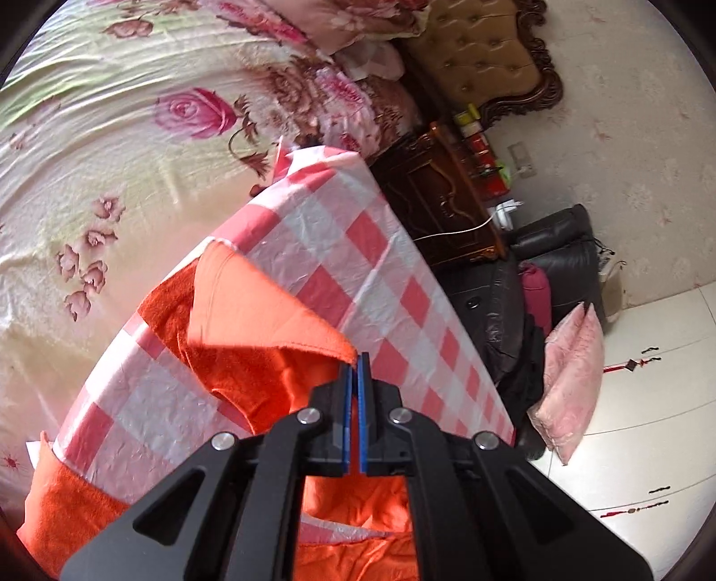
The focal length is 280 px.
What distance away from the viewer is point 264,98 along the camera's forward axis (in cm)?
40.9

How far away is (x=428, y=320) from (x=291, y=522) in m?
0.368

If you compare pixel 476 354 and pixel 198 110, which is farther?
pixel 476 354

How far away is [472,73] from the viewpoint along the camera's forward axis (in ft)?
2.612

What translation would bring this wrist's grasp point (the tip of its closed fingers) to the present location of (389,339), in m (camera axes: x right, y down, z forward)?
(0.039, 0.017, 0.193)

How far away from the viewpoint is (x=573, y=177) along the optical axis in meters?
0.935

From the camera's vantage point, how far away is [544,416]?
76.9 centimetres

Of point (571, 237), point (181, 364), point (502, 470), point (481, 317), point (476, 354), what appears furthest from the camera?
point (571, 237)

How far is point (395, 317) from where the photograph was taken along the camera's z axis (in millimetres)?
338

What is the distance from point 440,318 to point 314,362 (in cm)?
30.4

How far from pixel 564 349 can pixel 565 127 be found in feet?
3.250

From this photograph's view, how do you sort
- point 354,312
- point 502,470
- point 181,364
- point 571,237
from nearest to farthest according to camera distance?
point 502,470, point 181,364, point 354,312, point 571,237

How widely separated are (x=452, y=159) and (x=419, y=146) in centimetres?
11.8

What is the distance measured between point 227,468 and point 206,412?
0.140m

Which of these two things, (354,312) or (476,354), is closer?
(354,312)

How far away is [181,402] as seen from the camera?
0.156 m

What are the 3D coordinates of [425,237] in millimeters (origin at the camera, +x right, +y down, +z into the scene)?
(271, -228, 1053)

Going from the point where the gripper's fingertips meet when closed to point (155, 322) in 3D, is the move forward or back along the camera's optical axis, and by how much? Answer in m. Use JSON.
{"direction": "forward", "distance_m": 0.025}

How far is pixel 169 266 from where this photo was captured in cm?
27.6

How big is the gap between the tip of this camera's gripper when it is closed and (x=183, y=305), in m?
0.135

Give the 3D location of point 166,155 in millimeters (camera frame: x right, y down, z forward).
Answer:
(-259, -191, 275)

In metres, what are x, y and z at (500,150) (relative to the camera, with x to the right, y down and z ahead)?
(0.676, -0.685, 1.046)

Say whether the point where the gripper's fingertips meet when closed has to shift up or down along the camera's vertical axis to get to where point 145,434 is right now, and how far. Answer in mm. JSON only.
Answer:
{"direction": "down", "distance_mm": 60}

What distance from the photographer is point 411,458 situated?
0.216 ft

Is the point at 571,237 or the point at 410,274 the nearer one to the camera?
the point at 410,274

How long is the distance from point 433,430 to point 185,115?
18.87 inches

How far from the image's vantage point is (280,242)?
24.4 cm
